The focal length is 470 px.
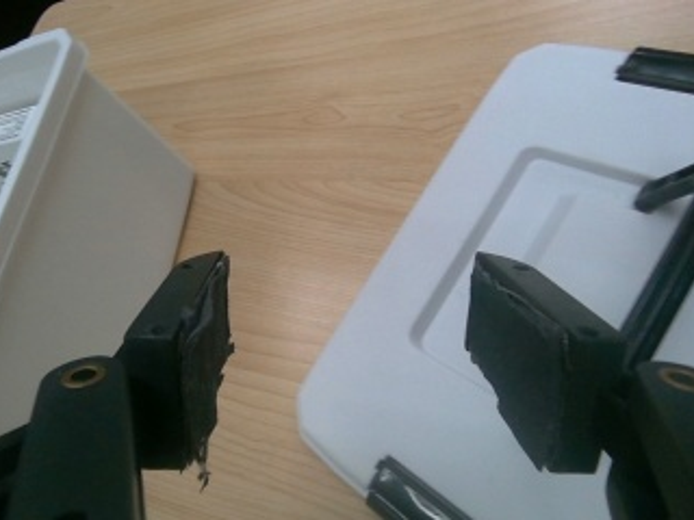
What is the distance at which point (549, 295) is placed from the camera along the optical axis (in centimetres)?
8.6

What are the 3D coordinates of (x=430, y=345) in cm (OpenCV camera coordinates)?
(3.7, 3.8, 21.5)

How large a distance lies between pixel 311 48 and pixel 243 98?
0.209ft

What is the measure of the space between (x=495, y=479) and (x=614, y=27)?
247 millimetres

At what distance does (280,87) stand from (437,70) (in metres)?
0.117

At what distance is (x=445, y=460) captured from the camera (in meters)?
0.190

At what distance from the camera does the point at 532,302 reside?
84 mm

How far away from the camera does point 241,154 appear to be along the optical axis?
0.338m

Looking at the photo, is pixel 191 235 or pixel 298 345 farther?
pixel 191 235

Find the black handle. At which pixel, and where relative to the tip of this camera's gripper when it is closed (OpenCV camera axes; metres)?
(690, 217), offset (0.113, -0.022, 0.051)

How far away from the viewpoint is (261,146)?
33.5cm

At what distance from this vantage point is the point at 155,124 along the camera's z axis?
391mm

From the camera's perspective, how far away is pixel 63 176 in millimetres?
231

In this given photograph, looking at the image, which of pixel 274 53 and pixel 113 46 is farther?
pixel 113 46

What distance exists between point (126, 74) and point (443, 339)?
1.326 feet

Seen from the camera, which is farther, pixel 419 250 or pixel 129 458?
pixel 419 250

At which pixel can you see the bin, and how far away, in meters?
(66,250), 0.232 meters

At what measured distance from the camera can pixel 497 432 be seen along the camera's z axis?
189mm

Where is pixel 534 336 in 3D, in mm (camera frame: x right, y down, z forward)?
(31, 13, 80)
